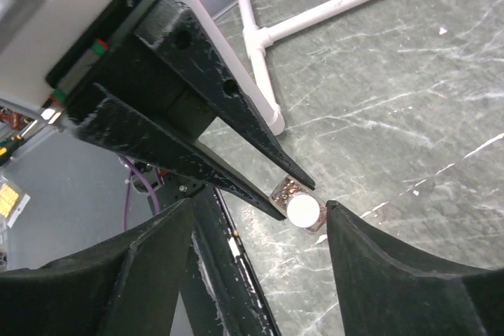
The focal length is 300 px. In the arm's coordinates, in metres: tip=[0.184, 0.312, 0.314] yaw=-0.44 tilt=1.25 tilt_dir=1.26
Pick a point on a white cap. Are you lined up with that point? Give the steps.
White cap: at (302, 206)
Spot straight below the gripper: (278, 216)
Error right in the picture ≈ 0.022 m
Error up in the picture ≈ -0.002 m
Picture right, in the arm's axes = (cos(yaw), sin(yaw)) = (cos(-0.44), sin(-0.44)) = (0.905, -0.426)
Picture up, in the arm's axes = (-sin(yaw), cos(yaw)) = (0.426, 0.905)
Move = error right * picture right + error up * picture up = 0.022 * (0.905, -0.426) + (-0.002) * (0.426, 0.905) = (0.019, -0.011) m
New position = tip + move = (0.184, 0.312) + (0.019, -0.011) = (0.203, 0.301) m
Distance to move = sqrt(0.019^2 + (-0.011)^2) = 0.022 m
Lined up (within 0.02 m)? 0.022 >= 0.02, so no
